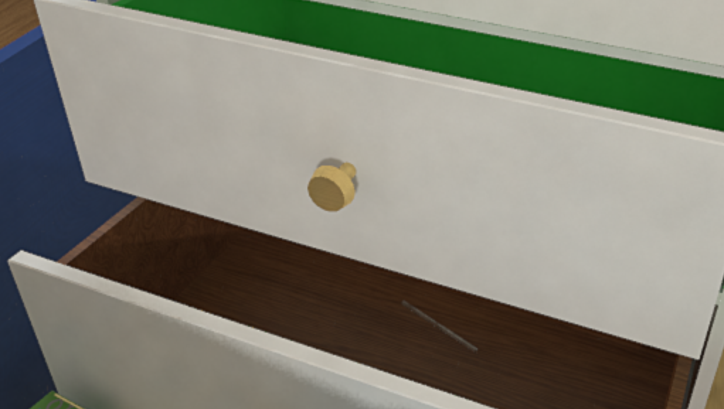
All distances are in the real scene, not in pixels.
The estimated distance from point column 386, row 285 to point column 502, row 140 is 0.331 metres.
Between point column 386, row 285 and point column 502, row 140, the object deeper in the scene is point column 386, row 285.
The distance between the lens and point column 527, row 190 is 0.437 metres.
